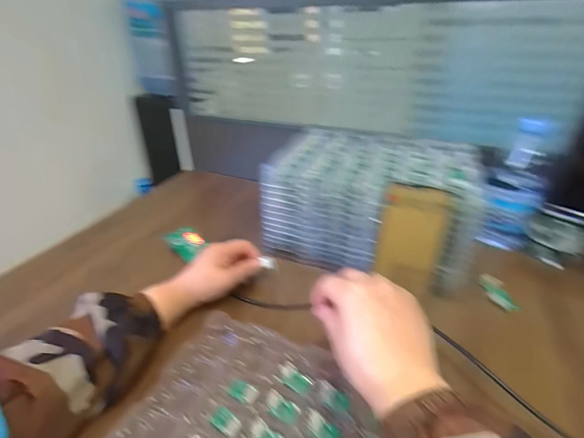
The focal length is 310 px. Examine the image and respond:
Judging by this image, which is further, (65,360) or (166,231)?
(166,231)

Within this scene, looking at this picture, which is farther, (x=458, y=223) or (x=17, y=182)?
(x=17, y=182)

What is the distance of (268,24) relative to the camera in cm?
52.5

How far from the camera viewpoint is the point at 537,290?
1.367 feet

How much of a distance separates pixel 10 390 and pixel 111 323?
0.267 feet

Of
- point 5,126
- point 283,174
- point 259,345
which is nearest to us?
point 259,345

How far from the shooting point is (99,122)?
4.672ft

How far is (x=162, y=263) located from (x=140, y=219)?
12.1 centimetres

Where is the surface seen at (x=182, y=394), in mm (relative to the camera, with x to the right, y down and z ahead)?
(-109, 176, 313)

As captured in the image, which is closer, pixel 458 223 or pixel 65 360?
pixel 65 360

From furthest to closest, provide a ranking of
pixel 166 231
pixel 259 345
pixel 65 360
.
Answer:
pixel 166 231 > pixel 259 345 > pixel 65 360

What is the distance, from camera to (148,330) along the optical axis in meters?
0.324

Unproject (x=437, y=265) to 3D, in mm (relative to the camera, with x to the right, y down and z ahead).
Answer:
(181, 58, 388)

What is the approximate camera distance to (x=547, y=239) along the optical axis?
49.9cm

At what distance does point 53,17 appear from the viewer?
3.771 ft

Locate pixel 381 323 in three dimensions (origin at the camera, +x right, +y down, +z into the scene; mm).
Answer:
(59, 69, 206)

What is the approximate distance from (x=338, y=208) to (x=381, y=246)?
0.074 metres

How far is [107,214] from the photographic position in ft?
1.815

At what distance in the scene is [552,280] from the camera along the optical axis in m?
0.436

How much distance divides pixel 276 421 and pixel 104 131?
1548 mm

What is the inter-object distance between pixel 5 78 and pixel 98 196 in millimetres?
342

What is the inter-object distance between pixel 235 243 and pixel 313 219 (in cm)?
11.1

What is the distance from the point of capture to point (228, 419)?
0.280 metres
